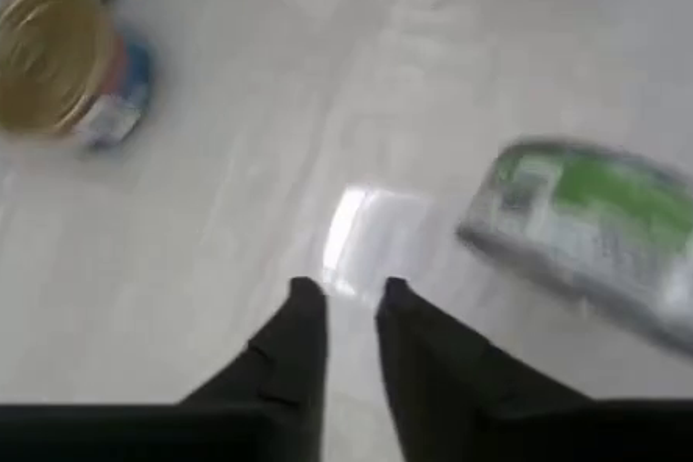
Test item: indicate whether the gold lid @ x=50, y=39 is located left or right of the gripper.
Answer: Left.
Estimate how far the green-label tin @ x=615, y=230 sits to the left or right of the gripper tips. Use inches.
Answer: Roughly 2.6 inches right.
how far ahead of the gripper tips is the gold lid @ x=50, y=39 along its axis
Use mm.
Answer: 171 millimetres more.
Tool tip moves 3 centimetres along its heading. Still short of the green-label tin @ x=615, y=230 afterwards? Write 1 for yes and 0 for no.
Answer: 0
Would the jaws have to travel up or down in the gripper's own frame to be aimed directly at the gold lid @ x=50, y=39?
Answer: Shift up.
